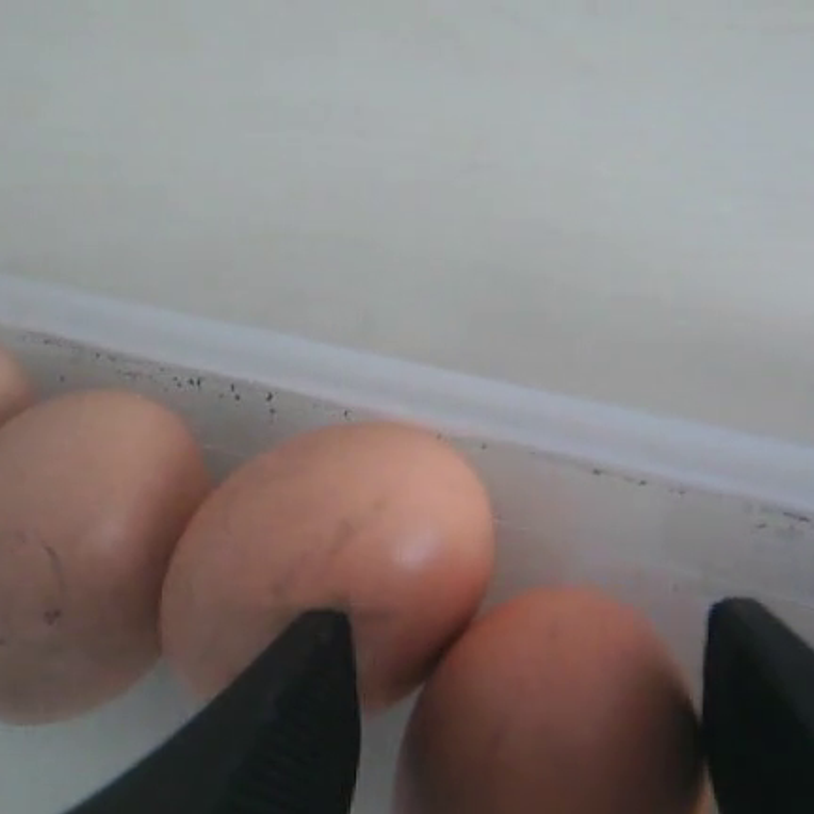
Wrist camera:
**Question:** Move the end effector until it points at the brown egg at (551, 777) — how far in each direction, sideways and vertical, in cm?
**Answer:** 0.2cm to the right / 0.3cm down.

